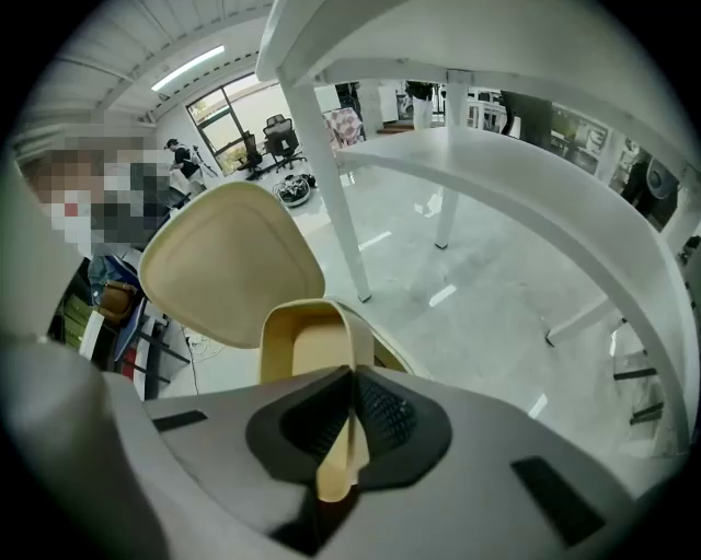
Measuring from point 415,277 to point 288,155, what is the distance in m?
3.496

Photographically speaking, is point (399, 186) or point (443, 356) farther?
point (399, 186)

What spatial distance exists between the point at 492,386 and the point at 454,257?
63.7cm

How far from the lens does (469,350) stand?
543 millimetres

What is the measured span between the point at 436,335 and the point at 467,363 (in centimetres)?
16.4

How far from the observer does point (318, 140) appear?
0.850ft

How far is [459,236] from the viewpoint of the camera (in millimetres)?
875

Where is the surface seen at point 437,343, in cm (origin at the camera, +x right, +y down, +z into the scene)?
(33.4, 23.8, 59.0)

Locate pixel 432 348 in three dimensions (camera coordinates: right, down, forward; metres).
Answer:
(0.310, 0.254, 0.587)

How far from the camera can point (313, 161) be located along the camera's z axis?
296mm

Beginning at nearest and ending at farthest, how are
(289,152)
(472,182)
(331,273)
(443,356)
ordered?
(472,182)
(443,356)
(331,273)
(289,152)

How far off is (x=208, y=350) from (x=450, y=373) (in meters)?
1.334

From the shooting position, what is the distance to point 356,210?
126.8cm

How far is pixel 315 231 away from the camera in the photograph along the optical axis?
3.978 ft

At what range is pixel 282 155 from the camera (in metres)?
2.593

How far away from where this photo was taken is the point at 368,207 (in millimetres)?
1264

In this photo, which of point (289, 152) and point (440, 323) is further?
point (289, 152)
